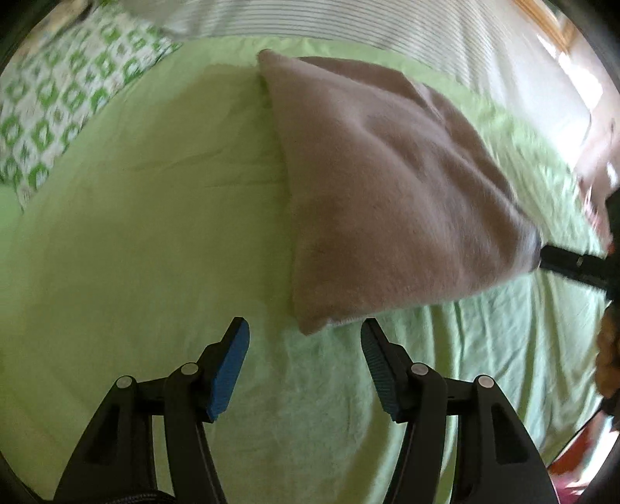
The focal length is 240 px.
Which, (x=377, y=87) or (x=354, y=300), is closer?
(x=354, y=300)

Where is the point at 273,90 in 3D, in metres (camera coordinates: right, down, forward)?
(-0.031, -0.159, 0.185)

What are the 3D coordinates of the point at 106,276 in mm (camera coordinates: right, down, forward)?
(-165, 15, 146)

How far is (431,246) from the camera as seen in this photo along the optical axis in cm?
13.8

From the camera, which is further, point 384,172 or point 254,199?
point 254,199

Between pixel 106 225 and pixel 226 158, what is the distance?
13.3cm

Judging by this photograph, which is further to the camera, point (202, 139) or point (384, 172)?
point (202, 139)

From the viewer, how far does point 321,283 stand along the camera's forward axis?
5.26 inches

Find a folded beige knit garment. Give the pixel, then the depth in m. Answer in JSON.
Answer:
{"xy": [391, 193], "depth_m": 0.141}

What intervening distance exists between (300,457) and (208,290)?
0.429 feet

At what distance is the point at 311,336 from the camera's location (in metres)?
0.15

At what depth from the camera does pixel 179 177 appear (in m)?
0.19

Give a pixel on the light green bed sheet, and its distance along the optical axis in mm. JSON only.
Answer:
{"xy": [135, 232], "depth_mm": 165}

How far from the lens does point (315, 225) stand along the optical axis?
0.464 ft

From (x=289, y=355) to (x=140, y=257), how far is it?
13.8cm

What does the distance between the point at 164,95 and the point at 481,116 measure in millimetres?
556

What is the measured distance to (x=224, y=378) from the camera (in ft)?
0.24

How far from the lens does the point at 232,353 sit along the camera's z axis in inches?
3.41

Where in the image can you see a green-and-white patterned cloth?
(65, 97)

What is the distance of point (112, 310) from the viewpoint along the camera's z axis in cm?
13.6

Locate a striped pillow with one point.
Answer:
(348, 19)
